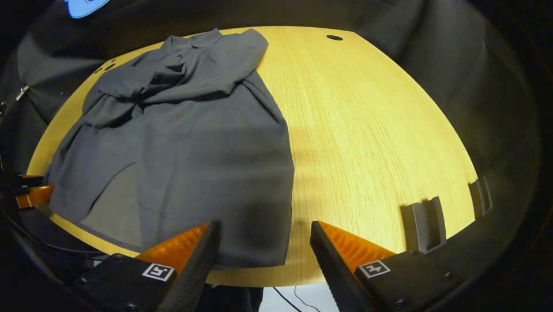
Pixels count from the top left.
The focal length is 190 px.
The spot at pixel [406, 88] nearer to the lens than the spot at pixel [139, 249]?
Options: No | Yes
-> No
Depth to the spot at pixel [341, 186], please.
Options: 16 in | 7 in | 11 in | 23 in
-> 7 in
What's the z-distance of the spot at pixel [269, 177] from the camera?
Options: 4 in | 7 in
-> 7 in
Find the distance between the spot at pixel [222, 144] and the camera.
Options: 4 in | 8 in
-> 8 in
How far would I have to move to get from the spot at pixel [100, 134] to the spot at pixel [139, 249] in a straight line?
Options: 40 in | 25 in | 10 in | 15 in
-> 10 in
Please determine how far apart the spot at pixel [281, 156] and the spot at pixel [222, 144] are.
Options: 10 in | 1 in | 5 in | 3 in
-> 3 in
